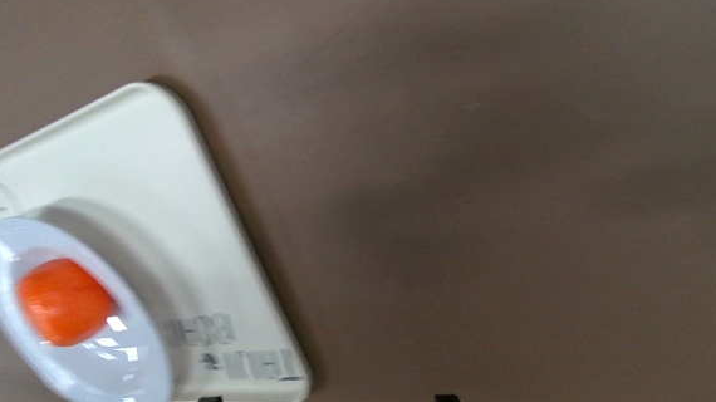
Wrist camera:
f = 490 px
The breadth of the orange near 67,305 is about 7.2 cm.
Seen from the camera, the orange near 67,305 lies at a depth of 40.3 cm.
